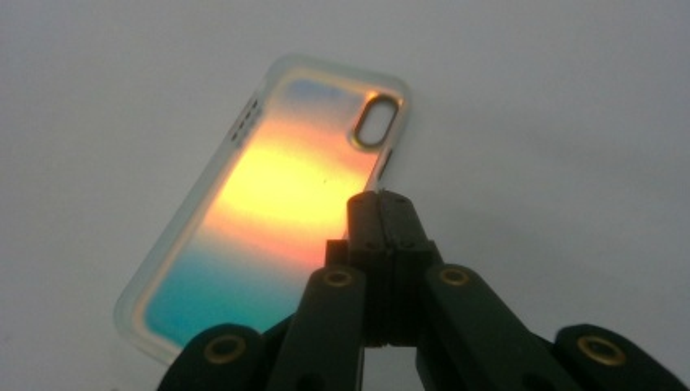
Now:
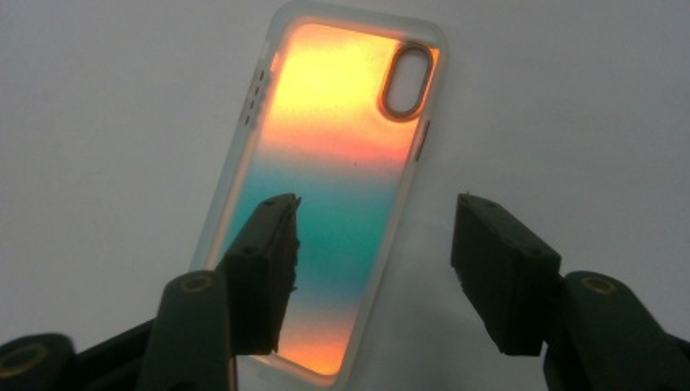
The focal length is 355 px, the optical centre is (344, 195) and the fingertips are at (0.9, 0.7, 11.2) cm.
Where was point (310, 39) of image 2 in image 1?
[300, 84]
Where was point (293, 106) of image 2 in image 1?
[276, 132]
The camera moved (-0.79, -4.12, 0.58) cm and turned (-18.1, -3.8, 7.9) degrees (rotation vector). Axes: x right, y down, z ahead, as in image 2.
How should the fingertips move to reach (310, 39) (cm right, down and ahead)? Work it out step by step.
In image 1: (300, 84)
Lens distortion: small
With the camera's turn undone = (300, 84) rotated by (18.1, 3.8, -7.9) degrees = (293, -49)
Disparity in y = -49 - 39 = -88 px
Pixels from centre = -49 - 195 = -244 px
Depth = (focal length * move down - pixels from centre * move ahead) / disparity = (355 * (-4.12) - (-244) * 0.58) / (-88) = (-1462.6 - (-141.52)) / (-88) = -1321.08 / (-88) = 15.0 cm
Right of the camera = (x - centre x) * depth / focal length = (310 - 344) * 15.0 / 355 = -1.4 cm
Down from the camera = (y - centre y) * depth / focal length = (39 - 195) * 15.0 / 355 = -6.6 cm
From the fingertips = (right, down, depth) - fingertips = (-1.4, -6.6, 15.0) - (0.9, 0.7, 11.2) = (-2.3, -7.3, 3.8) cm
Is that point where the fingertips would close? no
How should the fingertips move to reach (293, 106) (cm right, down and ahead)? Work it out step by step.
In image 1: (276, 132)
Lens distortion: small
With the camera's turn undone = (276, 132) rotated by (18.1, 3.8, -7.9) degrees = (277, 17)
Disparity in y = 17 - 106 = -89 px
Pixels from centre = 17 - 195 = -178 px
Depth = (focal length * move down - pixels from centre * move ahead) / disparity = (355 * (-4.12) - (-178) * 0.58) / (-89) = (-1462.6 - (-103.24)) / (-89) = -1359.36 / (-89) = 15.3 cm
Right of the camera = (x - centre x) * depth / focal length = (293 - 344) * 15.3 / 355 = -2.2 cm
Down from the camera = (y - centre y) * depth / focal length = (106 - 195) * 15.3 / 355 = -3.8 cm
From the fingertips = (right, down, depth) - fingertips = (-2.2, -3.8, 15.3) - (0.9, 0.7, 11.2) = (-3.1, -4.5, 4.1) cm
Is that point where the fingertips would close? no
